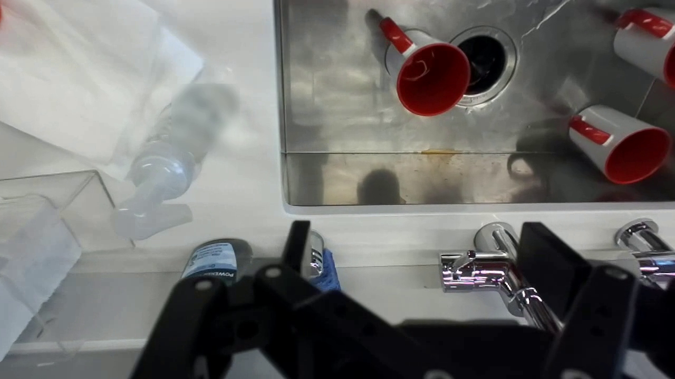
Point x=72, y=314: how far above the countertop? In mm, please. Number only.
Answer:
53
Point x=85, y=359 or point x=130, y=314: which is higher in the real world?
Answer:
point x=85, y=359
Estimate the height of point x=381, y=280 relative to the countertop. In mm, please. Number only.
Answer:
23
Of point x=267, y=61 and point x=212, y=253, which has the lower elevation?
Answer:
point x=267, y=61
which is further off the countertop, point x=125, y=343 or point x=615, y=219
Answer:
point x=125, y=343
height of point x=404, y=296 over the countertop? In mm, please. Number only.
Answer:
51
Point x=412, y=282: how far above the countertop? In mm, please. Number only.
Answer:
31
